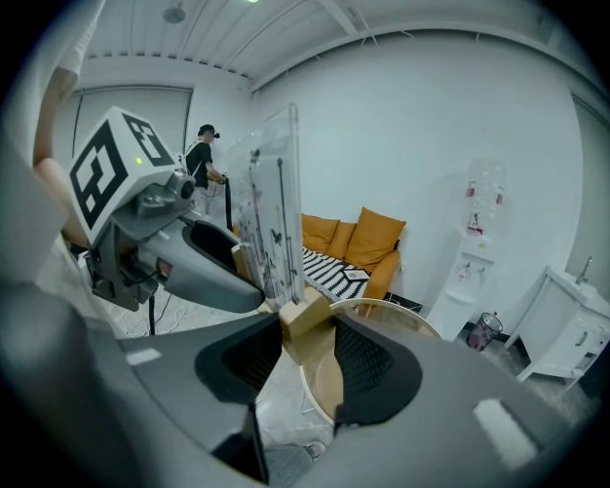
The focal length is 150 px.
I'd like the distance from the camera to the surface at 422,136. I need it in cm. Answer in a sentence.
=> The distance between the lens and the surface at 422,136 is 78cm.
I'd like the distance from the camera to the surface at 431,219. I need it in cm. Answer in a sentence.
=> The distance between the lens and the surface at 431,219 is 90cm.
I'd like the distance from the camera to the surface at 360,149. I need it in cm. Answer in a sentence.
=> The distance between the lens and the surface at 360,149 is 114cm.
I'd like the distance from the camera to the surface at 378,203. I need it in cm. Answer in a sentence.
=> The distance between the lens and the surface at 378,203 is 116cm.
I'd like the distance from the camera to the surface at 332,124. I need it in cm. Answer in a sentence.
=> The distance between the lens and the surface at 332,124 is 124cm.
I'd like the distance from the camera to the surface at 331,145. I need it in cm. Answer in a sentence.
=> The distance between the lens and the surface at 331,145 is 131cm.
